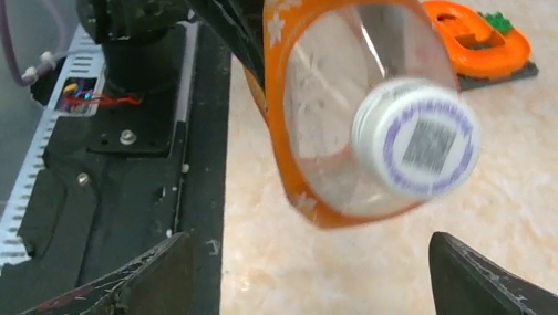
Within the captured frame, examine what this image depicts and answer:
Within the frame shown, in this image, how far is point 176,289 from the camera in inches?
5.03

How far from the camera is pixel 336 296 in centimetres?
35.7

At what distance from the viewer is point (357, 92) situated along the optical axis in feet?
0.476

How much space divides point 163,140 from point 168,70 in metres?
0.079

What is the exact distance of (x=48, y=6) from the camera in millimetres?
582

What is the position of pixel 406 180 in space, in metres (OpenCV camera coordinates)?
(0.032, 0.006, 0.115)

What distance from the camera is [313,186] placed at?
0.170 m

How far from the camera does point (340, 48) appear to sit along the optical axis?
0.498ft

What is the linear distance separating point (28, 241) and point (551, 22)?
2.249ft

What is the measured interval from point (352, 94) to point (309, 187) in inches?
1.64

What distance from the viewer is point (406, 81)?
0.122 metres

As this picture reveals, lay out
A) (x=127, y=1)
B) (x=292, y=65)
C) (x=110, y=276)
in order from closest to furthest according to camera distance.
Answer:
(x=110, y=276) → (x=292, y=65) → (x=127, y=1)

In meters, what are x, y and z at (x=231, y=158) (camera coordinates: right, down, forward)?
(-0.042, 0.001, 0.447)

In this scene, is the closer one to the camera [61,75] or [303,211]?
[303,211]

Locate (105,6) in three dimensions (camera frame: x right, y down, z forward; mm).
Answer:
(-132, -116, 386)

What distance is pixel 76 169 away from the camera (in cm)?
41.7

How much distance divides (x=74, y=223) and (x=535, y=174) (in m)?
0.418

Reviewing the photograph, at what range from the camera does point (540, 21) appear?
0.650 metres

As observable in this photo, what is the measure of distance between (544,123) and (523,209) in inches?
5.47

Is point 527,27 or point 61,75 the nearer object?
point 61,75

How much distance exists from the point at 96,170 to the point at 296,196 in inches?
11.14

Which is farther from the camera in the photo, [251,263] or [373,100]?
[251,263]

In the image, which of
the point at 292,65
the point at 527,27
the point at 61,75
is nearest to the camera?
the point at 292,65
